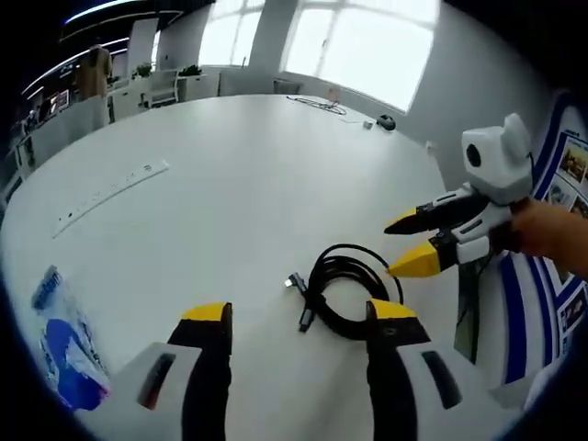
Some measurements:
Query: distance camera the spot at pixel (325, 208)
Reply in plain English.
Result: Estimated at 0.322 m.
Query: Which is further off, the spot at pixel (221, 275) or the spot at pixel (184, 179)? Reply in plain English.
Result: The more distant is the spot at pixel (184, 179).
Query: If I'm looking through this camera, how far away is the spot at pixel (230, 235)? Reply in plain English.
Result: Estimated at 0.234 m.
